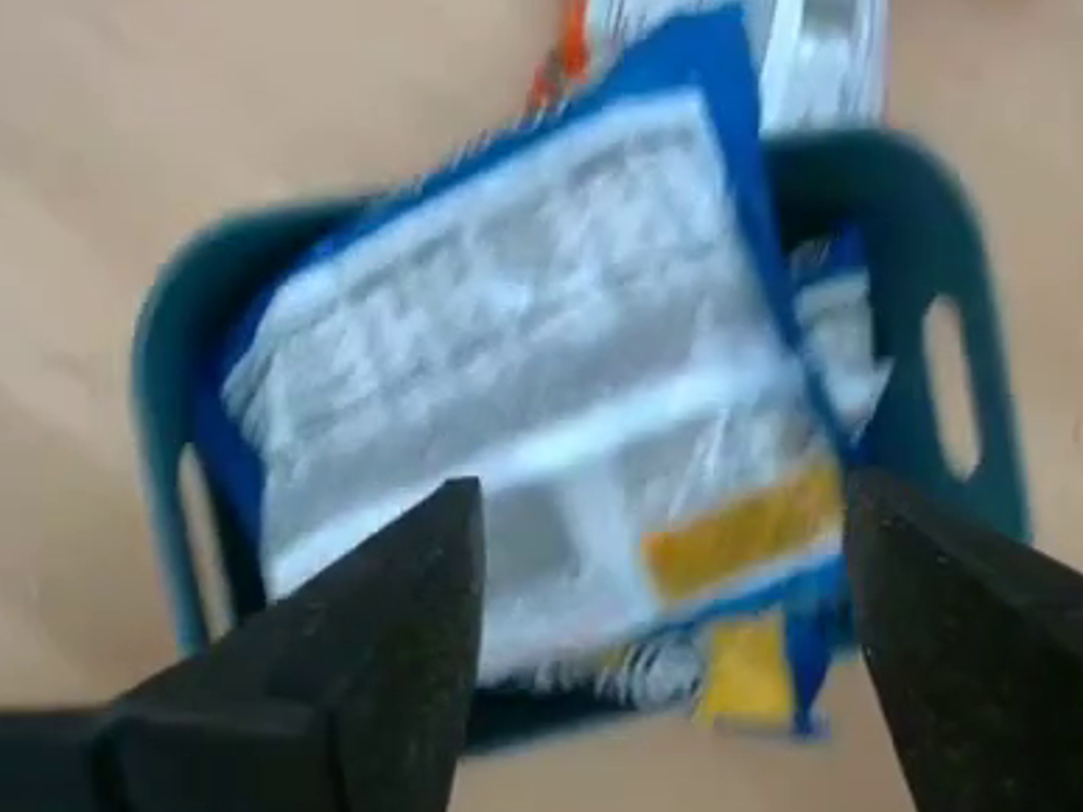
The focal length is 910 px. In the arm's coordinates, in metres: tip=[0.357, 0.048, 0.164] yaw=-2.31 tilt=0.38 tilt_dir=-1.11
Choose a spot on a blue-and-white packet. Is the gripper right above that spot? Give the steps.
Blue-and-white packet: pixel (521, 365)
Where the gripper would land: (592, 465)
Error right in the picture ≈ -0.013 m
Error up in the picture ≈ 0.018 m
Picture right, in the arm's axes = (cos(yaw), sin(yaw)) = (cos(-2.31), sin(-2.31)) = (-0.674, -0.739)
Picture up, in the arm's axes = (-sin(yaw), cos(yaw)) = (0.739, -0.674)
Move = error right × picture right + error up × picture up = -0.013 × (-0.674, -0.739) + 0.018 × (0.739, -0.674) = (0.022, -0.003) m
New position = tip + move = (0.357, 0.048) + (0.022, -0.003) = (0.379, 0.045) m
Distance to move = √(0.022² + (-0.003)²) = 0.022 m
Lined up (within 0.02 m)? 0.022 ≥ 0.02, so no
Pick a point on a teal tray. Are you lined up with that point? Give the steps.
Teal tray: pixel (166, 371)
Where the gripper would land: (592, 465)
Error right in the picture ≈ -0.087 m
Error up in the picture ≈ 0.017 m
Picture right, in the arm's axes = (cos(yaw), sin(yaw)) = (cos(-2.31), sin(-2.31)) = (-0.674, -0.739)
Picture up, in the arm's axes = (-sin(yaw), cos(yaw)) = (0.739, -0.674)
Move = error right × picture right + error up × picture up = -0.087 × (-0.674, -0.739) + 0.017 × (0.739, -0.674) = (0.071, 0.053) m
New position = tip + move = (0.357, 0.048) + (0.071, 0.053) = (0.428, 0.101) m
Distance to move = √(0.071² + 0.053²) = 0.089 m
Lined up (within 0.02 m)? 0.089 ≥ 0.02, so no
